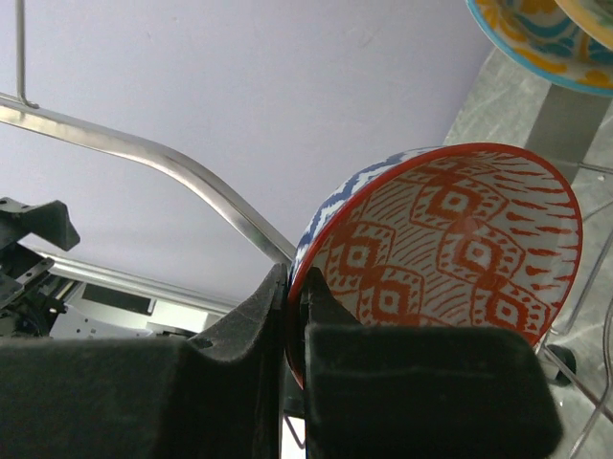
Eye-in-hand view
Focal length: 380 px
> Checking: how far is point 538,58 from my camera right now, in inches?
approx. 4.9 in
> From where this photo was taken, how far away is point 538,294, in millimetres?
approx. 162 mm
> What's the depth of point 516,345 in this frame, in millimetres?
approx. 33 mm
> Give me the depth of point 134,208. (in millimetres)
approx. 764 mm
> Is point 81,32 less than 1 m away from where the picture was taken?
yes
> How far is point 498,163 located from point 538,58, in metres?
approx. 0.036 m
